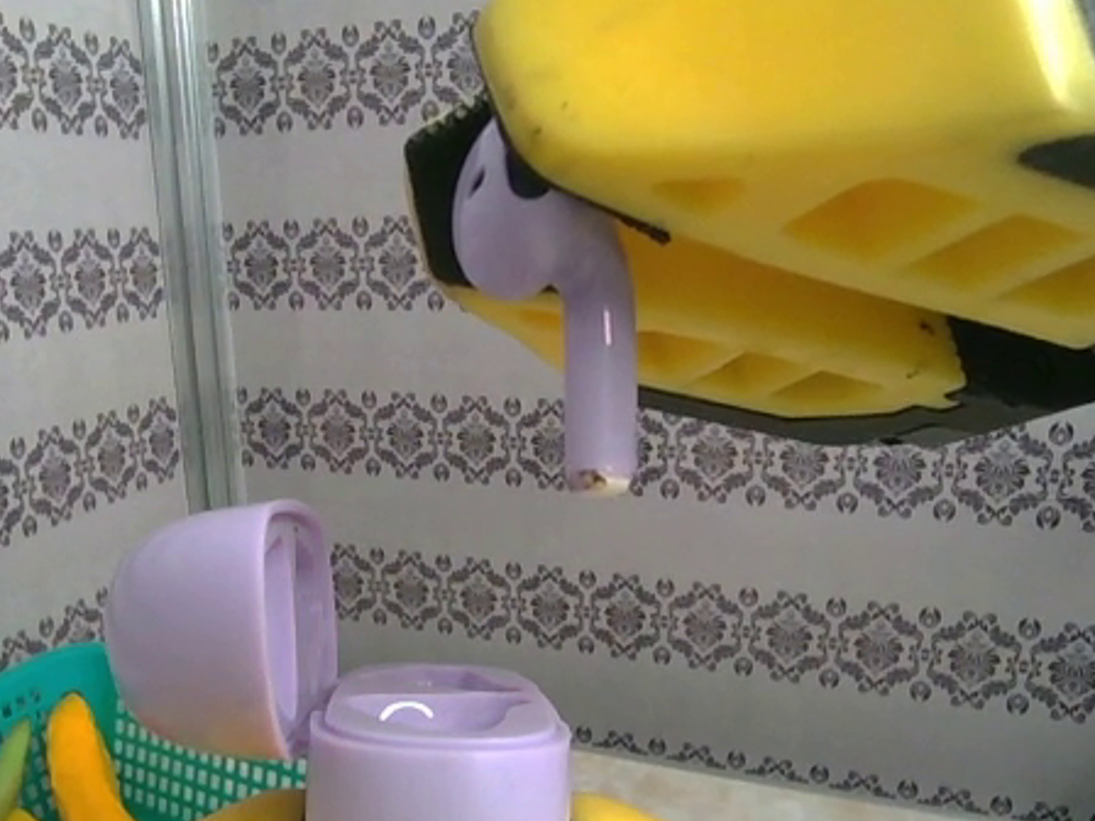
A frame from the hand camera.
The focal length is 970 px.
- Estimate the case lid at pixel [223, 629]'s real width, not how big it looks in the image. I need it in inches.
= 0.8
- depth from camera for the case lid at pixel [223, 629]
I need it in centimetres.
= 7.7
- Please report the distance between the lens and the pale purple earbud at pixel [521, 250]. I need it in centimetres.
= 8.1
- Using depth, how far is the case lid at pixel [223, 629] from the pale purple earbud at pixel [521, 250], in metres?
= 0.040
